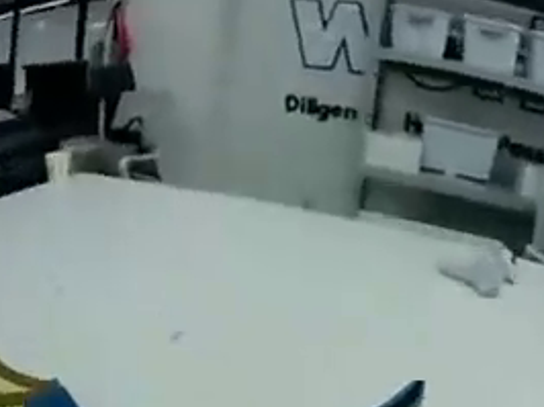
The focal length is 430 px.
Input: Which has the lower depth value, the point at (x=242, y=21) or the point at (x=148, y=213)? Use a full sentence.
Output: In the depth comparison of the point at (x=242, y=21) and the point at (x=148, y=213), the closer one is the point at (x=148, y=213).
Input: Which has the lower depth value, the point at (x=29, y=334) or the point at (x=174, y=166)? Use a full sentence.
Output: In the depth comparison of the point at (x=29, y=334) and the point at (x=174, y=166), the closer one is the point at (x=29, y=334).
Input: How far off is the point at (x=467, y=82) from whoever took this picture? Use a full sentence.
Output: Along the camera's viewing axis, the point at (x=467, y=82) is 229 cm out.
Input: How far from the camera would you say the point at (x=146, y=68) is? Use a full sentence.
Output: Measured from the camera, the point at (x=146, y=68) is 261 cm away.
